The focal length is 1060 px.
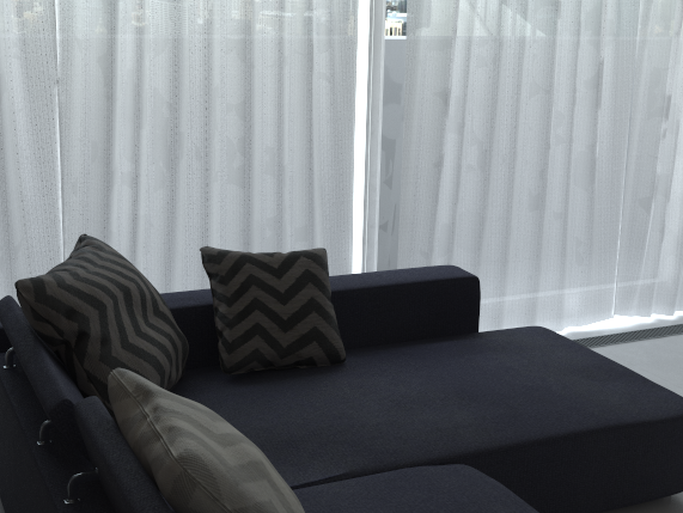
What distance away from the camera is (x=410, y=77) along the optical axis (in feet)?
13.2

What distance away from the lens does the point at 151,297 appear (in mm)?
2943

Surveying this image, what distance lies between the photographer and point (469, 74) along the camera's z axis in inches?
162

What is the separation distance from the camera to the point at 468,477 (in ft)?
8.54

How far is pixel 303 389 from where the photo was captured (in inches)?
119

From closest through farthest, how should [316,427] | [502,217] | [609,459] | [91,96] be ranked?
[316,427] < [609,459] < [91,96] < [502,217]

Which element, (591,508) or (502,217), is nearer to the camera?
(591,508)

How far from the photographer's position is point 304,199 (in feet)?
13.1

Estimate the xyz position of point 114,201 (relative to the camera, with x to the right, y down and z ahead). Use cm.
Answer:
(-79, -19, 370)

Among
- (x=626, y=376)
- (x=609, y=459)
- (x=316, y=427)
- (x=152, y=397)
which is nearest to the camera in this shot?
(x=152, y=397)

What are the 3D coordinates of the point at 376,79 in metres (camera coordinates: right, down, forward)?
(0.14, -0.69, 4.10)

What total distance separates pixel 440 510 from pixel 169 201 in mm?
1771

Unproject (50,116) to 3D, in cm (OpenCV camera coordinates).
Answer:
(-97, -47, 354)

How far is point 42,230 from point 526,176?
1969mm

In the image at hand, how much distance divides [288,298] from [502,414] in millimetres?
734

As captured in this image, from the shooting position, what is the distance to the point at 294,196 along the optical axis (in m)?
4.01

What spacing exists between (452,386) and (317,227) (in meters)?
1.16

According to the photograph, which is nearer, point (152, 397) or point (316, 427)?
point (152, 397)

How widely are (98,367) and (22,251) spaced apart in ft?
3.72

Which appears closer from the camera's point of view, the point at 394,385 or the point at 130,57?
the point at 394,385

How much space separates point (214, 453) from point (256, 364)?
1.28 metres

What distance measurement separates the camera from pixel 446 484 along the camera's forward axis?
100 inches

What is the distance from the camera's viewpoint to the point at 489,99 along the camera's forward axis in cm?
417
